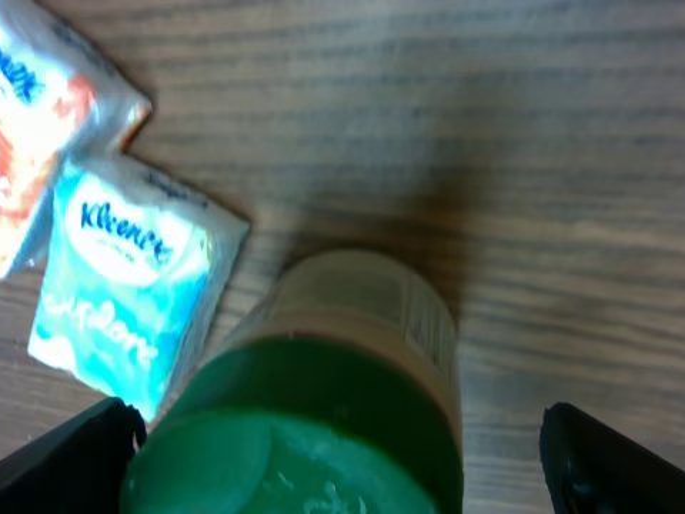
(1) Give me the direct distance from the point at <253, 247> to the green lid at pixel <326, 414>.
Solution: 0.094 metres
(2) From the camera, how far is the point at <618, 133>?
Solution: 0.126 metres
(3) How much further from the camera does the point at <503, 122> appear to be than the point at <670, 467>?
Solution: 0.065 metres
(4) Checking: how far is the green lid at pixel <326, 414> from my camera right now?
Solution: 0.074 metres
(5) Say the depth of the point at <293, 166>.
Solution: 0.147 metres
(6) Checking: how far is the point at <231, 204> from the point at <575, 76>?
Solution: 0.110 metres
(7) Distance of the point at <575, 76> from camera < 0.3 metres? Write 1 for yes and 0 for no.
Solution: 1
(8) From the camera, how far is the point at <253, 247>?
Solution: 0.159 metres
